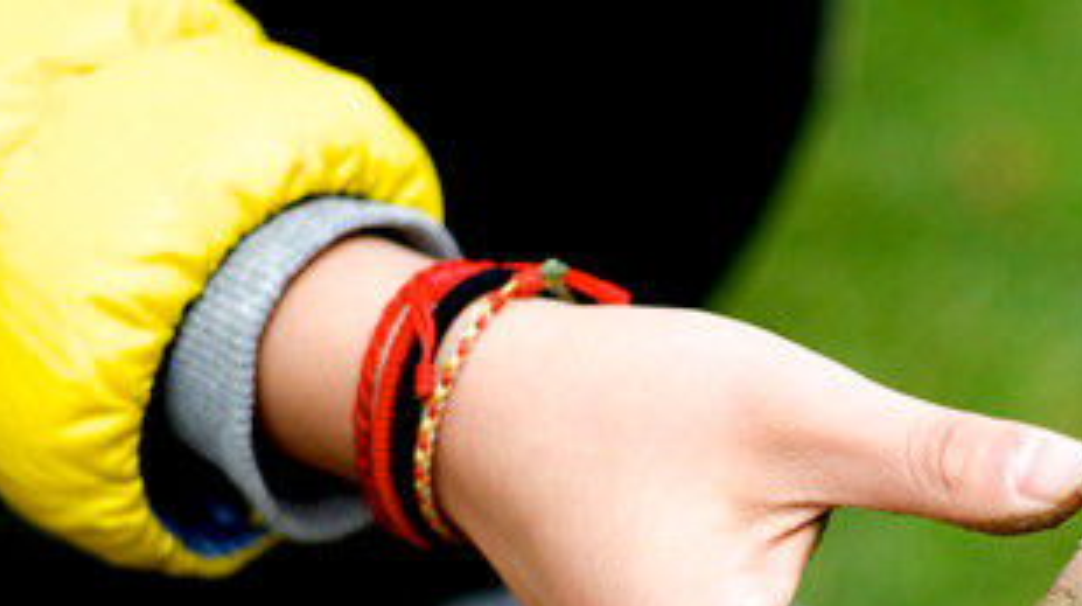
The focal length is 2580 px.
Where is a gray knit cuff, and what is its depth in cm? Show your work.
Position in the image: (236, 345)
Opposite edges: (239, 492), (309, 201)
Size in the image = √((309 − 239)² + (492 − 201)²) = 299 px
True size ≈ 5.8 cm
Depth = focal length × true size / size in the image = 2580 × 5.8 / 299 = 50.0 cm
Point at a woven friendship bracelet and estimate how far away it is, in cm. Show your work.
Position in the image: (428, 387)
Opposite edges: (369, 509), (502, 264)
Size in the image = √((502 − 369)² + (509 − 264)²) = 279 px
True size ≈ 5.3 cm
Depth = focal length × true size / size in the image = 2580 × 5.3 / 279 = 49.0 cm
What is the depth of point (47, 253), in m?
0.48
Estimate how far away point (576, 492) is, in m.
0.48
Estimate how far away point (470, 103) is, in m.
0.63
